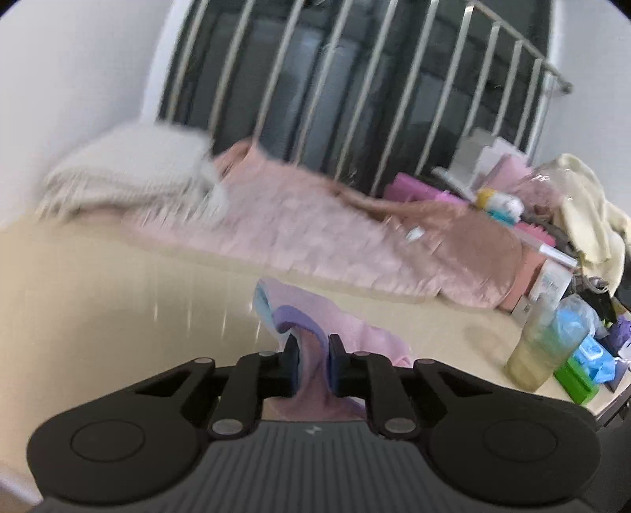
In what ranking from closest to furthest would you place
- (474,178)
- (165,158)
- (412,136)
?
(165,158) → (474,178) → (412,136)

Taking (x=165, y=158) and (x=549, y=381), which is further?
(x=165, y=158)

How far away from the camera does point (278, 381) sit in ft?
0.298

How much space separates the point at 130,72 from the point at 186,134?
351mm

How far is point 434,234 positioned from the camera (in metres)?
0.666

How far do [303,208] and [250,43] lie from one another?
0.547m

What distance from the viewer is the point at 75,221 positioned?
0.348 meters

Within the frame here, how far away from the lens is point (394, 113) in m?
0.815

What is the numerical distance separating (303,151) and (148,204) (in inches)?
21.16

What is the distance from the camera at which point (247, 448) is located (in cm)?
5.2

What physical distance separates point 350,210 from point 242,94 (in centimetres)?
46.8

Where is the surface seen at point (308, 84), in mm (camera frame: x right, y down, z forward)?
(-21, -558, 770)

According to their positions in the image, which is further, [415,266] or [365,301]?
[415,266]

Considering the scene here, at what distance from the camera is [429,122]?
33.69 inches

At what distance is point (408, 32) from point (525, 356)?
39.66 inches

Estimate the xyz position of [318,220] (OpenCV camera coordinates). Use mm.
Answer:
(8, -100, 615)

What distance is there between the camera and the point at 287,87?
76.5 centimetres

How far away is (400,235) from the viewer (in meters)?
0.613

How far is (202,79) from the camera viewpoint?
0.714m

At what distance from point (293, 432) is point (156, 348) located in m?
0.204

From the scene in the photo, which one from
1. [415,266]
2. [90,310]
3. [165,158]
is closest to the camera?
[90,310]

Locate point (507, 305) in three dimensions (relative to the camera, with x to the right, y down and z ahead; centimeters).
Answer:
(36.7, 7.0, 47.4)

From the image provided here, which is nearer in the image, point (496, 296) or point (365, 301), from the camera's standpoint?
point (365, 301)
